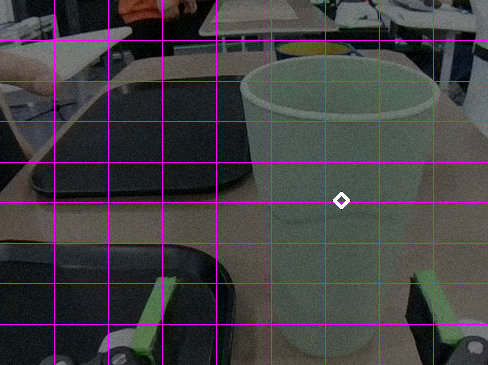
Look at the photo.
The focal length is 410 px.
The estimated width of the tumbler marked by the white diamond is 7.2 cm.
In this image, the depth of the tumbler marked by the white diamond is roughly 15.9 cm.
